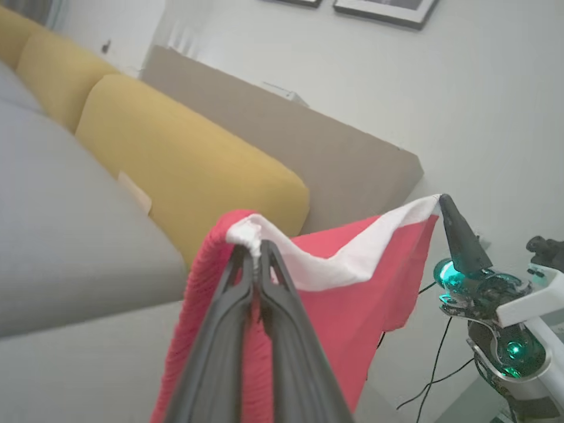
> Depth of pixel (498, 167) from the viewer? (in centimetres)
Roughly 97.4 centimetres
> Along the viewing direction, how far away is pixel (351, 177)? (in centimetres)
Roughly 95.2 centimetres
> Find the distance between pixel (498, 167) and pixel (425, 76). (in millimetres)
Roughly 418 millimetres
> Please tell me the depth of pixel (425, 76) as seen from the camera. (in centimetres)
Roughly 111.5 centimetres
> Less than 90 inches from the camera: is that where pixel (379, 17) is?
Yes
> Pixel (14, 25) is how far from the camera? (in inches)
Roughly 69.0 inches
